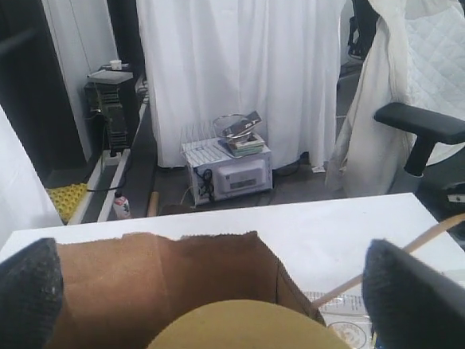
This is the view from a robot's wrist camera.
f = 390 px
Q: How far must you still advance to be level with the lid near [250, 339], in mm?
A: 10
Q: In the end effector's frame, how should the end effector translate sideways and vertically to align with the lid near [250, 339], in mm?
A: 13 right, 38 down
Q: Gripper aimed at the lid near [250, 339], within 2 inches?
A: yes
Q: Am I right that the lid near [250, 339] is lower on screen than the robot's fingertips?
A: yes
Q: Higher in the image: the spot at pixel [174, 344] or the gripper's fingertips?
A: the gripper's fingertips
